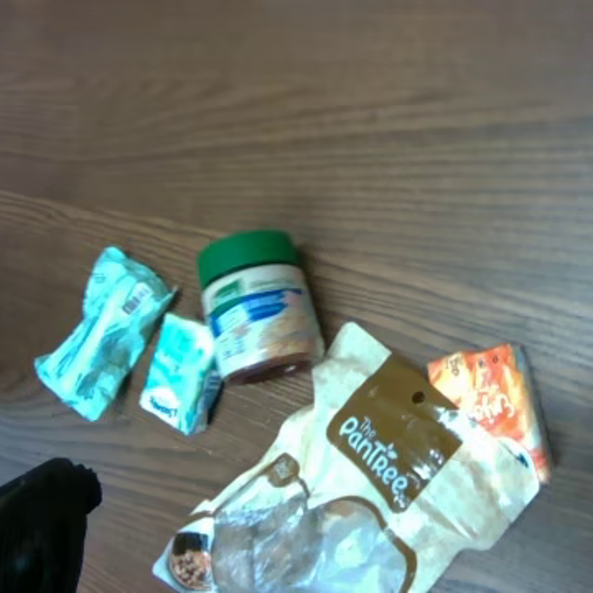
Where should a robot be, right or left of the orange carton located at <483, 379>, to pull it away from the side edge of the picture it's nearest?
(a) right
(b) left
(b) left
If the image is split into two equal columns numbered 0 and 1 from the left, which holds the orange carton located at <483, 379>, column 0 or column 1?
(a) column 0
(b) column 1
(b) column 1
